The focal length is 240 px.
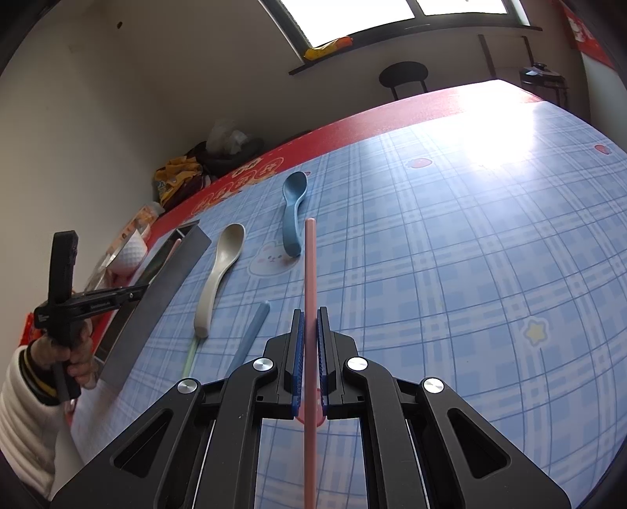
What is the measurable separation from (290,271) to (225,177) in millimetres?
547

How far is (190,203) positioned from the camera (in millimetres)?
669

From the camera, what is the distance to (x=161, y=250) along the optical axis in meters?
0.36

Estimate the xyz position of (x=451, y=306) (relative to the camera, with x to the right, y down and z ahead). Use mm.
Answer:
(83, 27, 121)

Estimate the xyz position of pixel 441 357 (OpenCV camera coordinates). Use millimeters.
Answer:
(69, 51, 106)

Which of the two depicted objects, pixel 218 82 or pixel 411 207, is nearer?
pixel 411 207

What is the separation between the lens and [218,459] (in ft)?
0.13

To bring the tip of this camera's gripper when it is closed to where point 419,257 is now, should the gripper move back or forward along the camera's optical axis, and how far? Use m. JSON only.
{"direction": "forward", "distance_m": 0.027}

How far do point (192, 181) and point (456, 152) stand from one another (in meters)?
0.99

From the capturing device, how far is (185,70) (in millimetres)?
929

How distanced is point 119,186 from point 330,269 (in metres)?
1.16

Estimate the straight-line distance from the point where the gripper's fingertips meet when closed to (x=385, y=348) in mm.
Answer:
44

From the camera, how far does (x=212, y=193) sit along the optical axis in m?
0.59

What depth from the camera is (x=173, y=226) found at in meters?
0.59

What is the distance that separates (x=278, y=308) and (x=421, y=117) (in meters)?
0.37

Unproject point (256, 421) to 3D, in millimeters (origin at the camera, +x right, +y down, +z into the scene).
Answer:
(-16, 50, 62)

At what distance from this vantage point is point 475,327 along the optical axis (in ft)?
0.34

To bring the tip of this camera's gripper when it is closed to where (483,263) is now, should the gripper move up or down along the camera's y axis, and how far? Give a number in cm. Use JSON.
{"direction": "up", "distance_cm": 3.4}

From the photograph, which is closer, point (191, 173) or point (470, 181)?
point (470, 181)

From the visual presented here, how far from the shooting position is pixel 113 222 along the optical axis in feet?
2.63

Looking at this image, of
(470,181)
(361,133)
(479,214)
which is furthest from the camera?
(361,133)

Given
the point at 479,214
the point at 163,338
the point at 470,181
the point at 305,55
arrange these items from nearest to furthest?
the point at 479,214 < the point at 470,181 < the point at 163,338 < the point at 305,55

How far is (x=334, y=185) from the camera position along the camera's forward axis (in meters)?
0.28

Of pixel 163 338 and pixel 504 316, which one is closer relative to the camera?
pixel 504 316

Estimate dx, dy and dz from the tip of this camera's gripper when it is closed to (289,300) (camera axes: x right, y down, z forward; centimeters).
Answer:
(-1.7, -0.4, 6.2)

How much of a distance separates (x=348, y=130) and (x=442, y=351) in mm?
434
